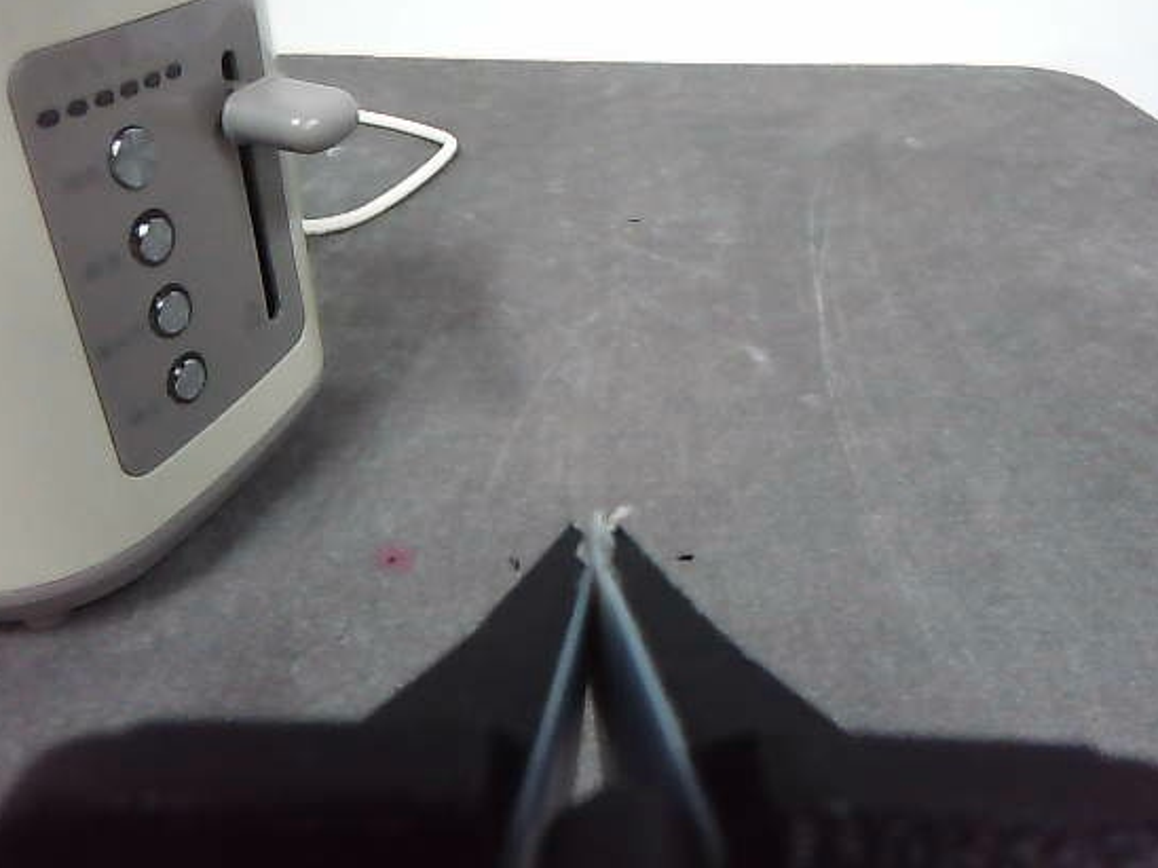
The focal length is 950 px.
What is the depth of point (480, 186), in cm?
53.2
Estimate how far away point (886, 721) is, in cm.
25.0
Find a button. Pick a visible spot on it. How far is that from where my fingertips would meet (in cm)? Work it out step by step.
Where the fingertips would meet: pixel (609, 543), depth ≈ 13.4 cm
Button: pixel (132, 146), depth ≈ 22.5 cm
Forward = object depth - fingertip depth = 22.5 - 13.4 = 9.1 cm
Right of the fingertips ≈ -11.2 cm
Down from the fingertips ≈ -7.6 cm
Total distance = √(forward² + right² + down²) = √(9.1² + (-11.2)² + (-7.6)²) = 16.3 cm
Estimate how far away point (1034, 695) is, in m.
0.259
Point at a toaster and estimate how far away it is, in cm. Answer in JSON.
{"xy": [121, 341], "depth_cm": 23.4}
